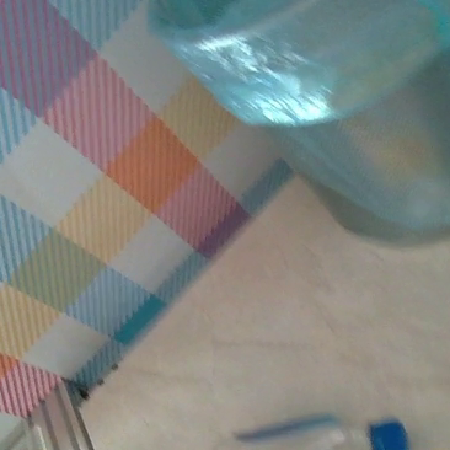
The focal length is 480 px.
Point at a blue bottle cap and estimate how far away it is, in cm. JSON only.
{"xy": [387, 435], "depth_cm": 36.7}
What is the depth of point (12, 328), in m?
0.60
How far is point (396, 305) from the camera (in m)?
0.45
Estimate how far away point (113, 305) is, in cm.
65.9
